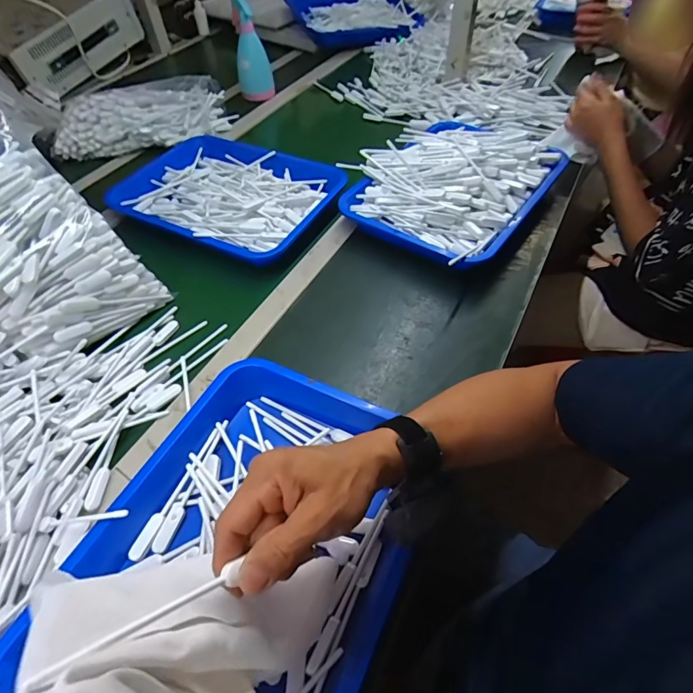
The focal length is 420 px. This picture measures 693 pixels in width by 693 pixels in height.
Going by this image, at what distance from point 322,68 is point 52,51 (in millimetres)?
658

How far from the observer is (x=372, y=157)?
731 millimetres

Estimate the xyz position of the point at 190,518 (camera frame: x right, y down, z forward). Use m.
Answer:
(-0.158, 0.174, 0.427)

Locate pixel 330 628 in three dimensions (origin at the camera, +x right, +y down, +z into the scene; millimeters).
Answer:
(-13, 240, 357)

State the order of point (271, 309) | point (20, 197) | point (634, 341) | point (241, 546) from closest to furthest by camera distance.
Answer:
point (241, 546) < point (20, 197) < point (271, 309) < point (634, 341)

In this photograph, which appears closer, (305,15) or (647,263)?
(647,263)

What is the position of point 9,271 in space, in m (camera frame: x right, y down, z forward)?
(-0.372, -0.083, 0.470)

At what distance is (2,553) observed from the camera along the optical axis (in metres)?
0.396

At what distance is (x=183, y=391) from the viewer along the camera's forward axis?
0.525m

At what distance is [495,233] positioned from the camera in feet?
2.161

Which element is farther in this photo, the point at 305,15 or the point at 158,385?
the point at 305,15

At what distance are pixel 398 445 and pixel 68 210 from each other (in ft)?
1.553

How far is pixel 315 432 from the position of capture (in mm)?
479

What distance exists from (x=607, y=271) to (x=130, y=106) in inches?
39.44

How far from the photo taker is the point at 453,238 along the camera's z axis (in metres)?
0.650

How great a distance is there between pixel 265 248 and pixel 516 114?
66.2cm

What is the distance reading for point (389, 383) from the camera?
1.731ft

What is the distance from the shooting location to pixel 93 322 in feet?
1.803

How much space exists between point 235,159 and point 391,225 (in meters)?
0.373

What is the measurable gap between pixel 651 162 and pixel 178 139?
98.4 cm

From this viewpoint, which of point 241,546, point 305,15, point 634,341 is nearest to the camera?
point 241,546

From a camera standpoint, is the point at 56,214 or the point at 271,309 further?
the point at 271,309

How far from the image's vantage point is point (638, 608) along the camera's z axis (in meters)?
0.225
